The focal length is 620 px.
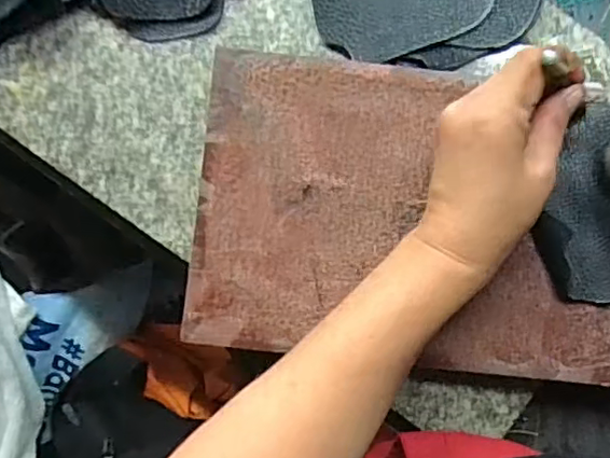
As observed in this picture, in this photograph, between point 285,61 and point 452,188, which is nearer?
point 452,188

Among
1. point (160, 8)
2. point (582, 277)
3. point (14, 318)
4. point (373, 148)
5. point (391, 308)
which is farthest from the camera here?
point (14, 318)

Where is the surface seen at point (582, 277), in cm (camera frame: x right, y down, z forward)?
(16.5, 2.8, 34.7)

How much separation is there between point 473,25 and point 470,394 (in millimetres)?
235

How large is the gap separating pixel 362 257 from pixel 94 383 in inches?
13.31

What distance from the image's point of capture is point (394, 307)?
30.8 cm

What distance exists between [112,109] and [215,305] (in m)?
0.147

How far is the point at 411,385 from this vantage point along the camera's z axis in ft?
1.277

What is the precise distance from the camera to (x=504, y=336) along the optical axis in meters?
0.357

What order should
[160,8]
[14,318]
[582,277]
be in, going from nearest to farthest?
[582,277]
[160,8]
[14,318]

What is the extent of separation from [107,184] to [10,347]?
0.869ft

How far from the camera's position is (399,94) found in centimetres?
39.1

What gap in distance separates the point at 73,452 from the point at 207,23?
37.6cm

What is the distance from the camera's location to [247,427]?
29.6 centimetres

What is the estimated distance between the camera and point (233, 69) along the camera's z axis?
1.358 feet

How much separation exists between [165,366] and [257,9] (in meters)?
0.367

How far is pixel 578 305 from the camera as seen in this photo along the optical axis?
348mm

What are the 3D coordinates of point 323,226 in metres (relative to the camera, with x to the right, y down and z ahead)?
(0.014, 0.000, 0.391)

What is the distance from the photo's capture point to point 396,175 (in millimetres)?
385

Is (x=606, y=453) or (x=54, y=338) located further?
(x=54, y=338)

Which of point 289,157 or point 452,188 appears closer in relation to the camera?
point 452,188

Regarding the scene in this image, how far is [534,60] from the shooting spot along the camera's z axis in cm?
30.0

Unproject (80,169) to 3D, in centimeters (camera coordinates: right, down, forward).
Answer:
(-13.7, -3.4, 45.3)
